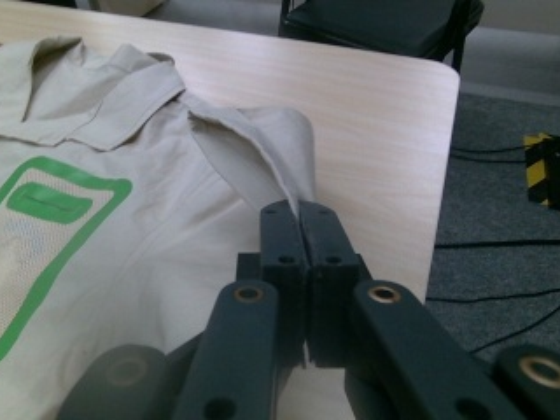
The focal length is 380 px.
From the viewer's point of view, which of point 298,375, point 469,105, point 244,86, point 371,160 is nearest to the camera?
point 298,375

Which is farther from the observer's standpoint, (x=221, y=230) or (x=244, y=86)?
(x=244, y=86)

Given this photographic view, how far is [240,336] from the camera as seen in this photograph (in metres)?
0.059

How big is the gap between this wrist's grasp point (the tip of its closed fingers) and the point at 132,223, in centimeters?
11.7

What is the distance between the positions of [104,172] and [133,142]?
3.1cm

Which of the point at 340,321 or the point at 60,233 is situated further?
the point at 60,233

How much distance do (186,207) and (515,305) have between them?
3.039 ft

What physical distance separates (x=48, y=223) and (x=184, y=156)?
8.5 cm

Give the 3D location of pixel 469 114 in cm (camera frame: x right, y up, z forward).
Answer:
(65.3, 32.9, 133.8)

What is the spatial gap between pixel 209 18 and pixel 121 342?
189.6cm

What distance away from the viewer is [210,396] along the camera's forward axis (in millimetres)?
48

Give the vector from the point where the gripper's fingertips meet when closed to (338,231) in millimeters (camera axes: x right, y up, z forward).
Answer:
(11, 1, -19)

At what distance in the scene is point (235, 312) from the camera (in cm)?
6.5

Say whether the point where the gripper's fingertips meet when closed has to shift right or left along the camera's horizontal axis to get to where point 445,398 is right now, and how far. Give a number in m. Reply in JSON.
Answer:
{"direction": "right", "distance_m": 0.018}

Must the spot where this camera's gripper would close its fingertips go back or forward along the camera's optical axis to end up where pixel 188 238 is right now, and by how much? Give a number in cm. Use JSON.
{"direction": "forward", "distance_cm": 7.6}

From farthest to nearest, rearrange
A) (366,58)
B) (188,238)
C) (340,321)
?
(366,58)
(188,238)
(340,321)

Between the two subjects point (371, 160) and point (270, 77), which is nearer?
point (371, 160)

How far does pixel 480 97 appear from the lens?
4.599 ft

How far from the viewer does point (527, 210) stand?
1.059 m

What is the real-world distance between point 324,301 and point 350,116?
20.7 centimetres

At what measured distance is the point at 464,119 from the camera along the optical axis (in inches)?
51.95

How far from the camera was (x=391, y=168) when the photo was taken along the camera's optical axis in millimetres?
230

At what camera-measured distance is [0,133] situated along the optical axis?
249 millimetres

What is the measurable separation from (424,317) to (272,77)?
26.7 centimetres

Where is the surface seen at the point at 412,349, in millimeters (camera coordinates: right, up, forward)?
(20, -21, 58)

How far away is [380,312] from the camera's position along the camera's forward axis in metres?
0.067

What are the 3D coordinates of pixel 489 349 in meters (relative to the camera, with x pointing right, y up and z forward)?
(0.443, -0.295, 0.825)
